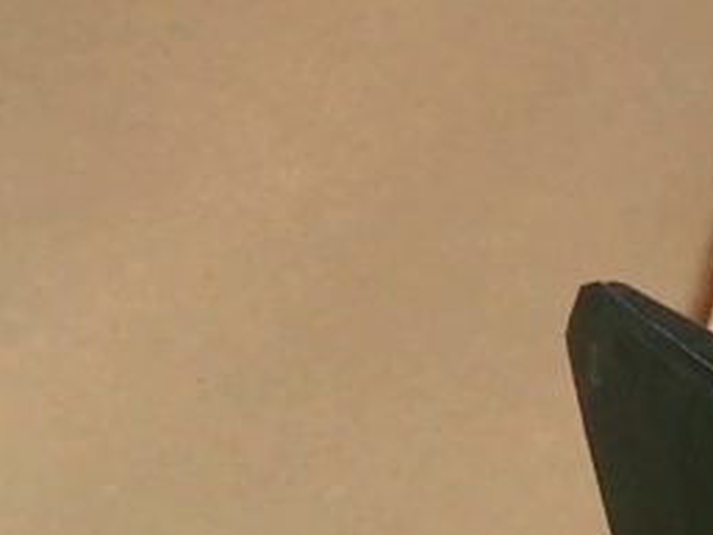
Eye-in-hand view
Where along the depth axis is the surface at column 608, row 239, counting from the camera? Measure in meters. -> 0.41 m
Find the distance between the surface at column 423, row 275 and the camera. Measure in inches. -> 14 in
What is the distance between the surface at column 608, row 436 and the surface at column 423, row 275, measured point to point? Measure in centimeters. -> 23 cm
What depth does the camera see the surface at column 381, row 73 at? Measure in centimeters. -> 33 cm
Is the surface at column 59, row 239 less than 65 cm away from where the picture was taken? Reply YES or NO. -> YES
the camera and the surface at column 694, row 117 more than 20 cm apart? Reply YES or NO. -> YES
